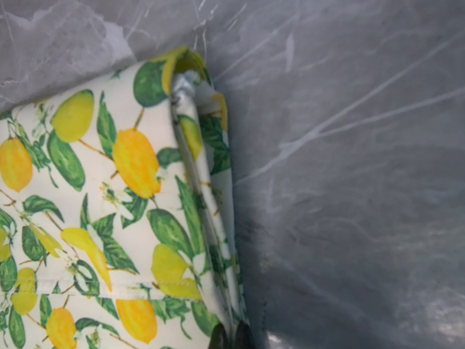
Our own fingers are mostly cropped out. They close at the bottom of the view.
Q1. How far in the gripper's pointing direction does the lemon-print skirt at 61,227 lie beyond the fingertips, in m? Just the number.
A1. 0.04

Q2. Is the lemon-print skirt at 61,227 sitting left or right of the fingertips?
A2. left

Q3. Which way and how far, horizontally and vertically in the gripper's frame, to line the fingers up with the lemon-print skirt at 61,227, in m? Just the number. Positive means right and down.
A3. (-0.09, -0.02)

